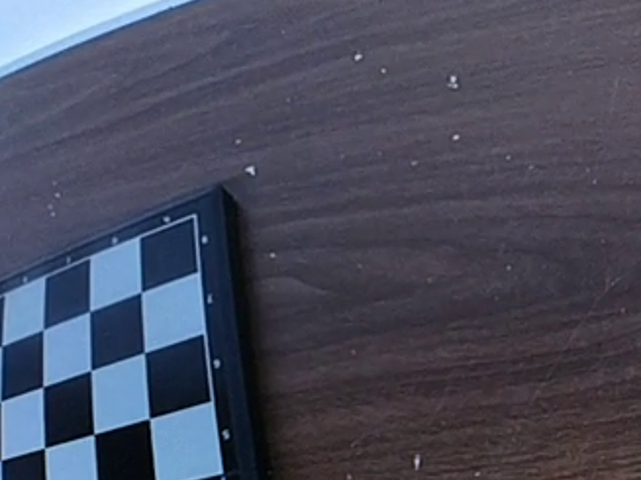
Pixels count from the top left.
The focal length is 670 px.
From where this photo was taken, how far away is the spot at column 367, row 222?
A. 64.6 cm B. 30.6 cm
B
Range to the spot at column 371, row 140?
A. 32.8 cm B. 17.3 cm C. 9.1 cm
A
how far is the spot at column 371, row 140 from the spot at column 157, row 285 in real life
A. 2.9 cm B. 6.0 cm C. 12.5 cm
C
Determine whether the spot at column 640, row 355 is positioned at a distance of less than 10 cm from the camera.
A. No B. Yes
A
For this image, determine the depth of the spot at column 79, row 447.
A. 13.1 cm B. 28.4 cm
B
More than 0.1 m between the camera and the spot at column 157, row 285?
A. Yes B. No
A
